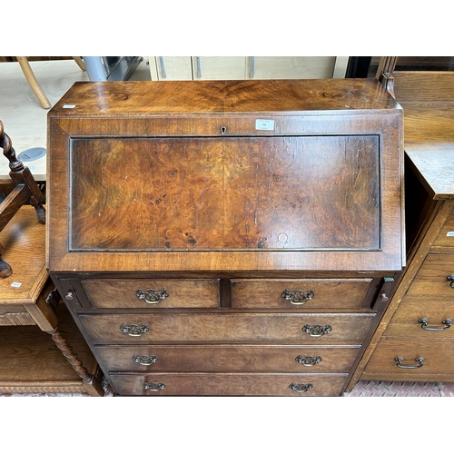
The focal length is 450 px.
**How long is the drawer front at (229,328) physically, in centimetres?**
69.4 cm.

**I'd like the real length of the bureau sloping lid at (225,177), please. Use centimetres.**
75.3 cm.

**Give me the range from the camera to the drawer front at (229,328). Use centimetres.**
109.3 cm.

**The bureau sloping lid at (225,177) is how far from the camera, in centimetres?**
96.6 cm.

